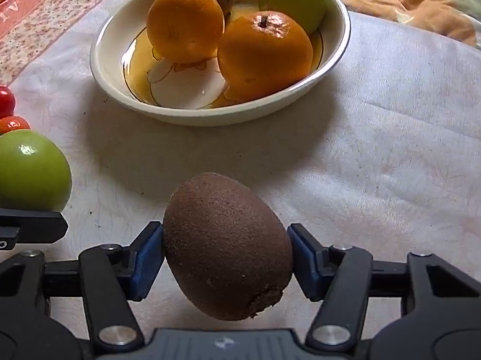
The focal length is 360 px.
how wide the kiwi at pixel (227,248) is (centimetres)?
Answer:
approximately 4.2 cm
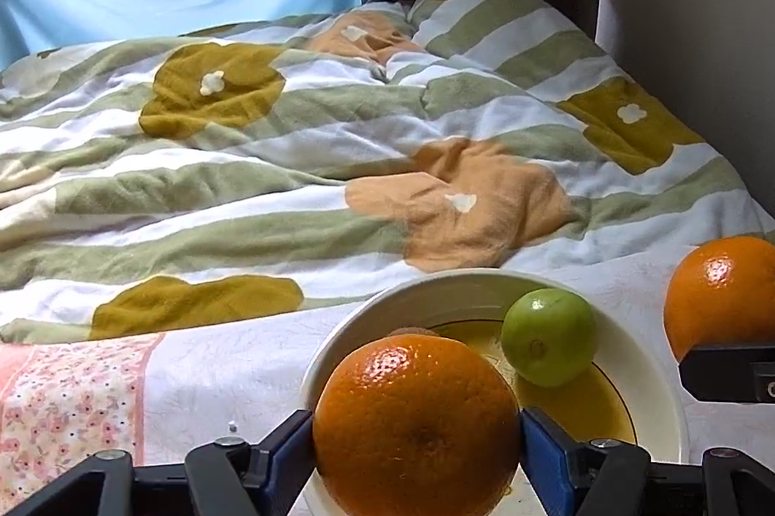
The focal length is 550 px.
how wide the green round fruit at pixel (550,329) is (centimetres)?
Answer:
approximately 5.3 cm
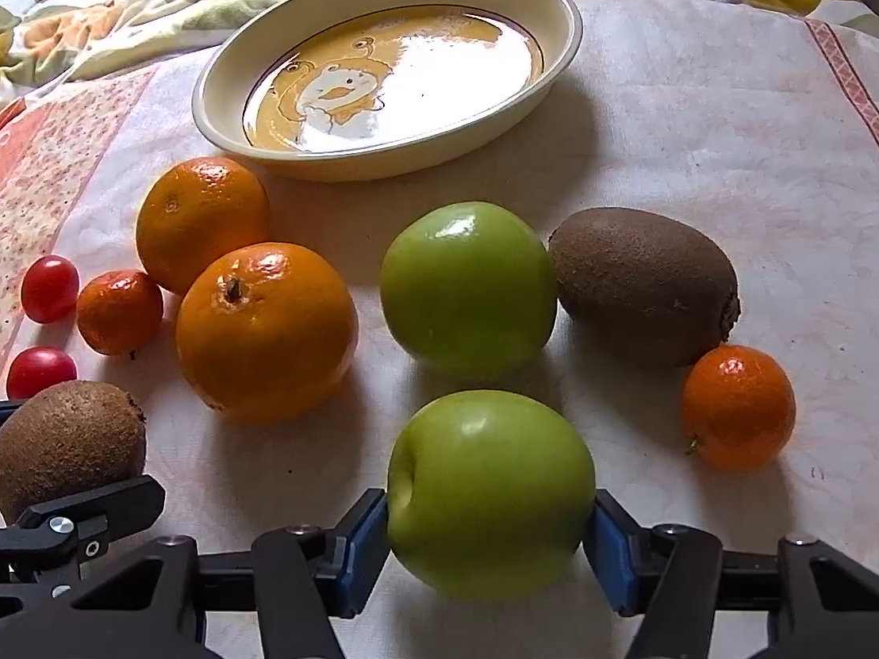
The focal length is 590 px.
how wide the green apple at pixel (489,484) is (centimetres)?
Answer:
approximately 4.5 cm
